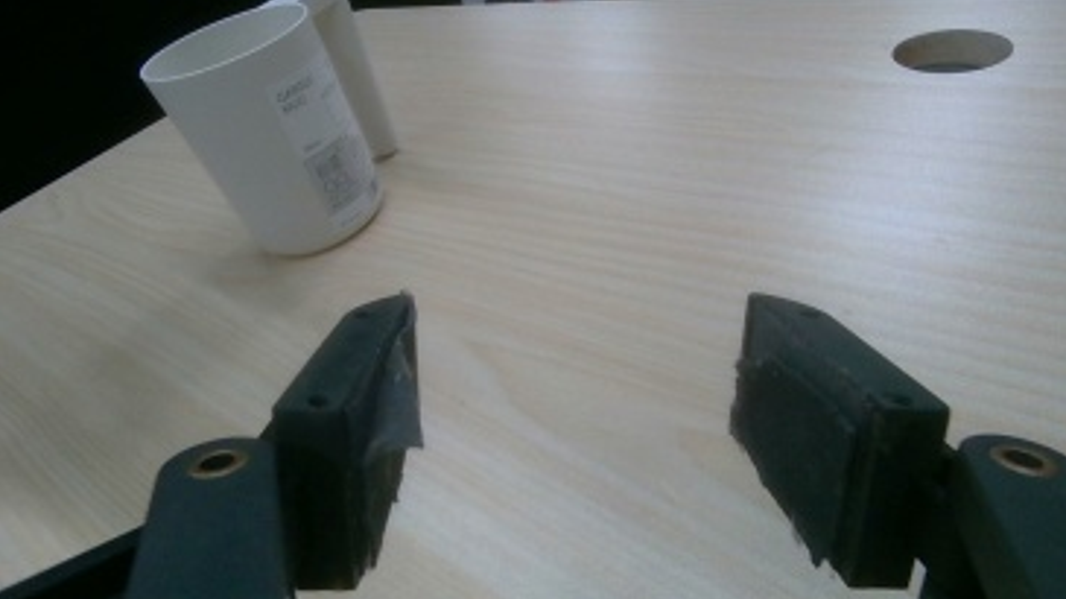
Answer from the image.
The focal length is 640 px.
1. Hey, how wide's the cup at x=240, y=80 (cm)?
6.8 centimeters
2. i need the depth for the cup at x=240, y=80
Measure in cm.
25.0 centimeters
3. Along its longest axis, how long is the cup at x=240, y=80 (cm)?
11.5 centimeters
